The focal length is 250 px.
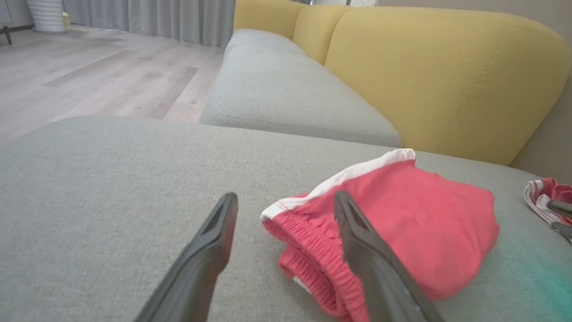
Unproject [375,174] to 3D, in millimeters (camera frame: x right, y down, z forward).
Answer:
(106, 17, 292)

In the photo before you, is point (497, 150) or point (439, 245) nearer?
point (439, 245)

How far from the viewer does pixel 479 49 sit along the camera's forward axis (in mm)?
576

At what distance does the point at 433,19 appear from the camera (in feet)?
2.48

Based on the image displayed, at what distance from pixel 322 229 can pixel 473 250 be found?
0.15 m

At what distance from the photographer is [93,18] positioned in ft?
10.05

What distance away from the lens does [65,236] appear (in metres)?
0.19

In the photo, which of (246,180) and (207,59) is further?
(207,59)

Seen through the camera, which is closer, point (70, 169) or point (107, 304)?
point (107, 304)

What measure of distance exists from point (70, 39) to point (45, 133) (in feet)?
9.56

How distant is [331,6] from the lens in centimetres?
175.0

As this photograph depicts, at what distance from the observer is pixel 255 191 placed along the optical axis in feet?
0.91

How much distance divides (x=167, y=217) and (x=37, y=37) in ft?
10.45

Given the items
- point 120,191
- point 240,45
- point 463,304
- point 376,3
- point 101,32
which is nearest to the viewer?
point 463,304

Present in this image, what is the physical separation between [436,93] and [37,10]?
352.3 centimetres

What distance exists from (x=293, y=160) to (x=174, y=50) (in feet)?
9.49

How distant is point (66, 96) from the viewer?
126.4cm

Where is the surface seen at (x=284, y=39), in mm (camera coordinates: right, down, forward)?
(-12, -1079, 2247)

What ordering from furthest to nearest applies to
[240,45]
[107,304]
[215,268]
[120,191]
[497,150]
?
[240,45], [497,150], [120,191], [107,304], [215,268]

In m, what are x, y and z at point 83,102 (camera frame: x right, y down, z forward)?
(-1.038, -0.302, 1.238)

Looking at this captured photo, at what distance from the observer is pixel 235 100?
2.091 ft

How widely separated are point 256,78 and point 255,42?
40.08 inches

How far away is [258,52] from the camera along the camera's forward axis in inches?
48.39
